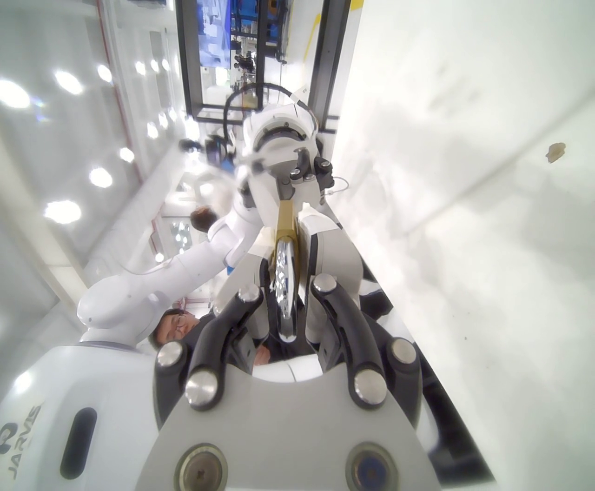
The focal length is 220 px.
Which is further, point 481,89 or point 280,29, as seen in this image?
point 280,29

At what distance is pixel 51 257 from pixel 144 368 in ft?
11.88

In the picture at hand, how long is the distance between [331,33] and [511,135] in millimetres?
1490

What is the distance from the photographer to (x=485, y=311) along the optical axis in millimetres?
196

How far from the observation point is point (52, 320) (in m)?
2.88

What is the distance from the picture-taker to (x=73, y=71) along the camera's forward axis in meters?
2.87

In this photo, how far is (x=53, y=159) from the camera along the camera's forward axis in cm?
270.5

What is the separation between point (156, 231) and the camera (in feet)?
15.31

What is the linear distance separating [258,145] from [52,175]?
13.054ft

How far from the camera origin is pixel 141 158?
14.803ft

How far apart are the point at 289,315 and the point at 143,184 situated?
5.58 metres

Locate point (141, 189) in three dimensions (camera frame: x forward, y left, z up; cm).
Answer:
(454.9, 307.6, 90.6)

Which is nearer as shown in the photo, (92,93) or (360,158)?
(360,158)

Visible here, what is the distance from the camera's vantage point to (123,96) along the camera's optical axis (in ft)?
12.57

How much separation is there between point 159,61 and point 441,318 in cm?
586.3

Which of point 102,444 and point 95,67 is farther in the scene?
point 95,67

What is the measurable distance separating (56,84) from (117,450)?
4355mm

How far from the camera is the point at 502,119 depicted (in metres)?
0.18

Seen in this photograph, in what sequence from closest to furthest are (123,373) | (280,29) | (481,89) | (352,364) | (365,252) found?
(352,364) → (481,89) → (123,373) → (365,252) → (280,29)

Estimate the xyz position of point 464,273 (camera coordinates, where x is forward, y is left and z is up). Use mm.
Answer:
(218, -177, -41)

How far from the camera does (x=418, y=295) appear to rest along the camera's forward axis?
281mm

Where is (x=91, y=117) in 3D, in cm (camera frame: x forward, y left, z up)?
(331.3, 310.0, 179.2)

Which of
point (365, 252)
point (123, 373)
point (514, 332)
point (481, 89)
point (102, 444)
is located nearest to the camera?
point (514, 332)
